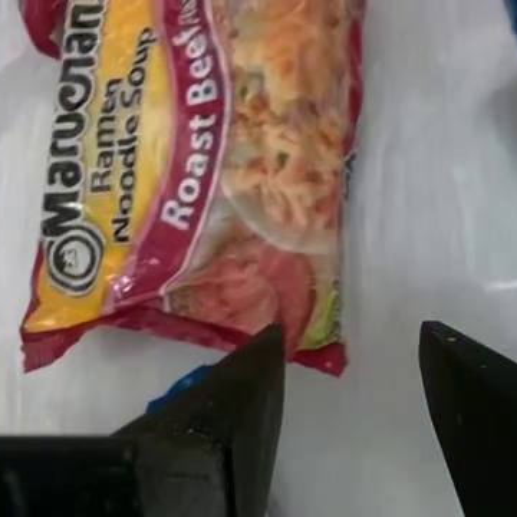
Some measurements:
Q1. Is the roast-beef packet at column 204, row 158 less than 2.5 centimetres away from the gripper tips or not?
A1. no

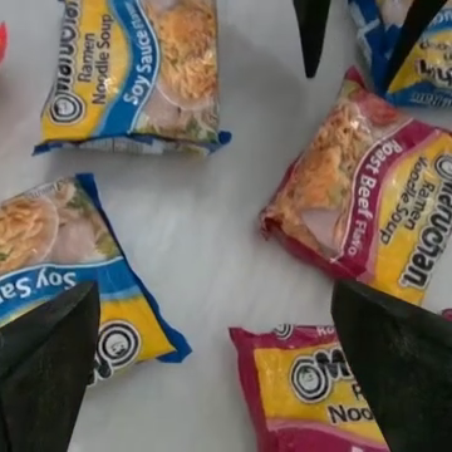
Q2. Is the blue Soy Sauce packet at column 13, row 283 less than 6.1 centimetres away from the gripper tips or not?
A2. no

